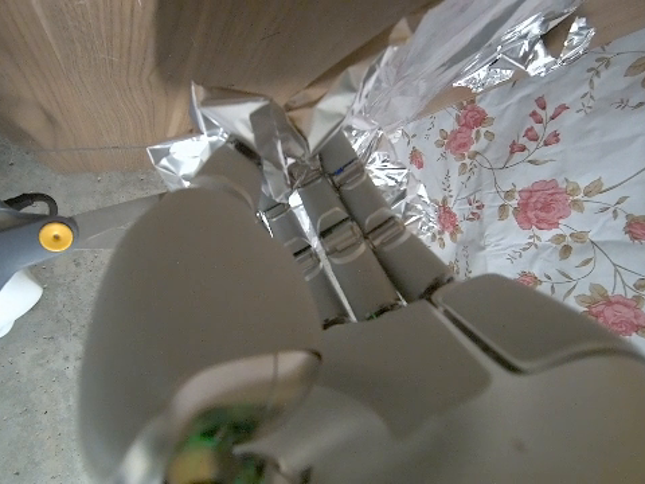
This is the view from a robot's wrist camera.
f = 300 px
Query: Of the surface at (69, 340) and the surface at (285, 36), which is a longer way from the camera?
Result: surface at (69, 340)
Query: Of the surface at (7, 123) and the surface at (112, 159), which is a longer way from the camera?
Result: surface at (112, 159)
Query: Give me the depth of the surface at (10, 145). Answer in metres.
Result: 0.575
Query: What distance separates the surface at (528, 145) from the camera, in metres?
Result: 0.559
